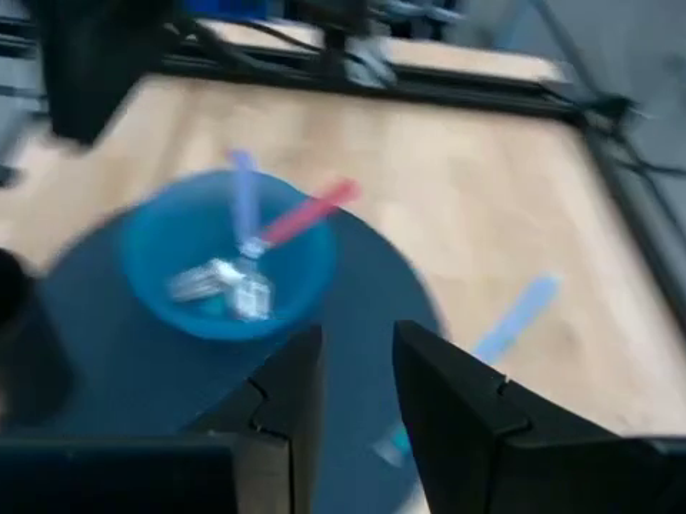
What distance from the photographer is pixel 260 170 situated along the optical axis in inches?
21.24

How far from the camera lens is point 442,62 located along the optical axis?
73.7 cm

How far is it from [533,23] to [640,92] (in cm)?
77.2

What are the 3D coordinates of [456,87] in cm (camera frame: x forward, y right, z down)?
(69.0, 16.5, -24.8)

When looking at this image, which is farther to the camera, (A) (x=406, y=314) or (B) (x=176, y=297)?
(A) (x=406, y=314)

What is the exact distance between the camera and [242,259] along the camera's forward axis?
426 millimetres

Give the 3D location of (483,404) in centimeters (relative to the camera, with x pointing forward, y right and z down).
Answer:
(6.7, 2.0, 2.1)

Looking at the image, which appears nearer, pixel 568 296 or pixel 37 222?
pixel 37 222

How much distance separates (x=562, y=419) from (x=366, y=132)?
0.583 metres

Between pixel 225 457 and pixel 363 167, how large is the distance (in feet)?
1.806

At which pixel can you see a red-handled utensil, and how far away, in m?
(307, 214), 0.409 m

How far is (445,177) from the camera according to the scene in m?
0.581

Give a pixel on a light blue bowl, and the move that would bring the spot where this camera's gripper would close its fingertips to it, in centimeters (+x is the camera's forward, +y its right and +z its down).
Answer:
(229, 252), offset (33.5, -11.4, -2.4)

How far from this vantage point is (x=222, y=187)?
0.432 m

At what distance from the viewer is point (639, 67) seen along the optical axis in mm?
2755

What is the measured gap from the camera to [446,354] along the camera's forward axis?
0.281 ft

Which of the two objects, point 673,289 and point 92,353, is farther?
point 673,289

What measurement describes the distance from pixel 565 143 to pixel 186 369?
586 mm

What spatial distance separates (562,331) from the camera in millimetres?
463
